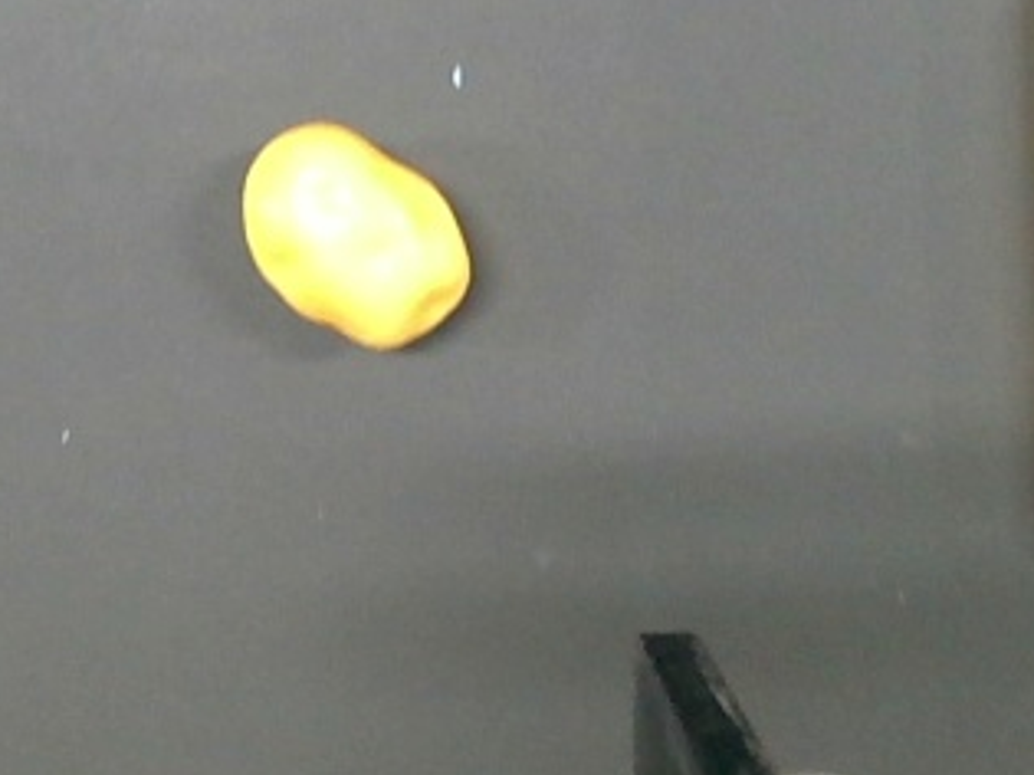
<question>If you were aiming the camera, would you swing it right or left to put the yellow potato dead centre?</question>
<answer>left</answer>
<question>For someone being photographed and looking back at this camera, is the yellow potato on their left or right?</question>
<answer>right</answer>
